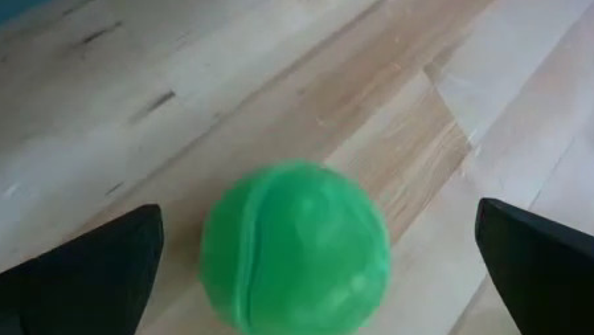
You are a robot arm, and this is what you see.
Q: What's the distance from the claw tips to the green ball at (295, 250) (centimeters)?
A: 1 cm
